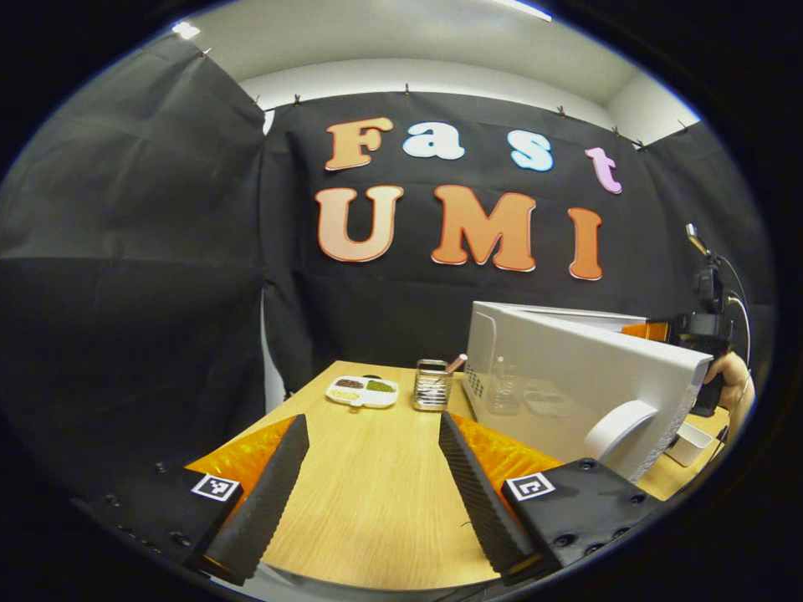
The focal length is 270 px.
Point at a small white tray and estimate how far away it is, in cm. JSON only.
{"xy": [360, 398], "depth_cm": 54.5}
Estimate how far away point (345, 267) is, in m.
0.945
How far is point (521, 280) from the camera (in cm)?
84.0
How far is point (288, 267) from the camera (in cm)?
102.2
